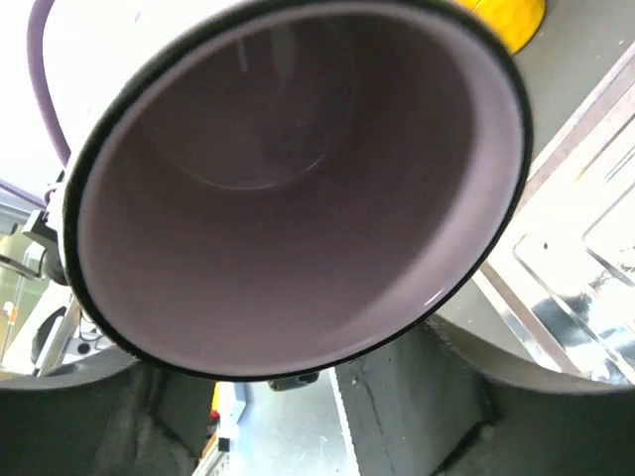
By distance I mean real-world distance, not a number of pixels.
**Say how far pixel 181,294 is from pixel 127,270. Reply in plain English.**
The estimated distance from pixel 127,270 to pixel 181,294 is 0.018 m.

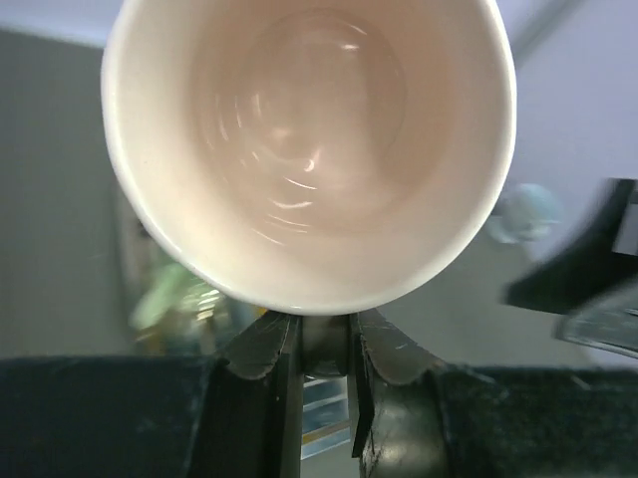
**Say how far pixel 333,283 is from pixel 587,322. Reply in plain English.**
The estimated distance from pixel 587,322 to pixel 333,283 is 0.171 m.

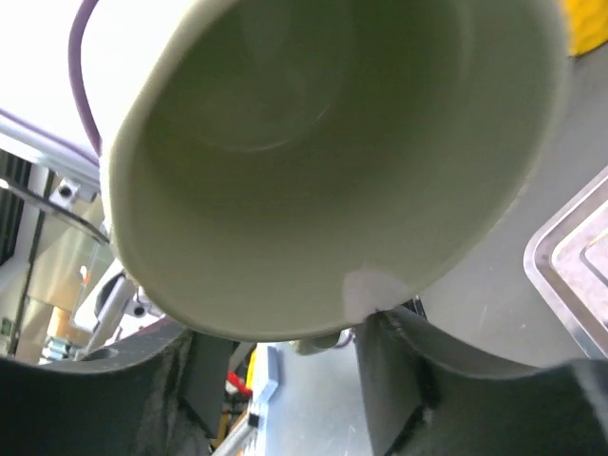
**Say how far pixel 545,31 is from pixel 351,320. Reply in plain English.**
The estimated distance from pixel 351,320 to pixel 545,31 is 0.076 m.

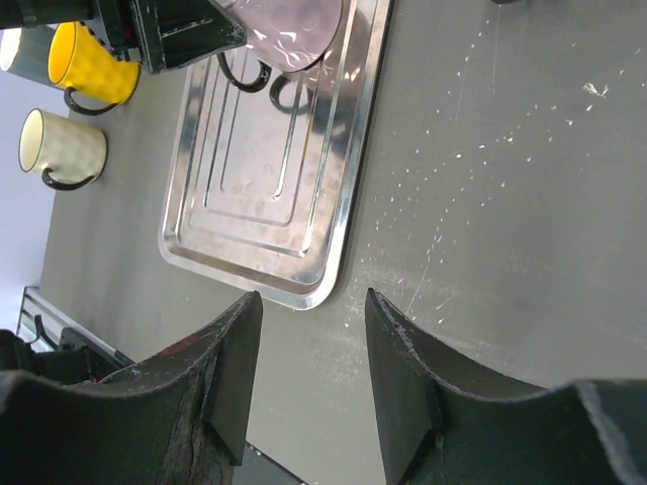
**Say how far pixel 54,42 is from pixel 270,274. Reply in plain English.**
The estimated distance from pixel 270,274 to pixel 54,42 is 0.457 m.

